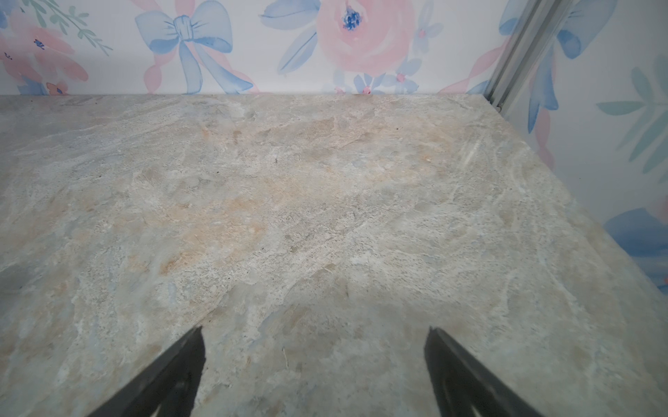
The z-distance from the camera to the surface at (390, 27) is 35.5cm.
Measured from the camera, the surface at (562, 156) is 30.0cm away.
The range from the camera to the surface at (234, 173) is 26.1cm.
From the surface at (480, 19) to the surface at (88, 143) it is 57.0cm.
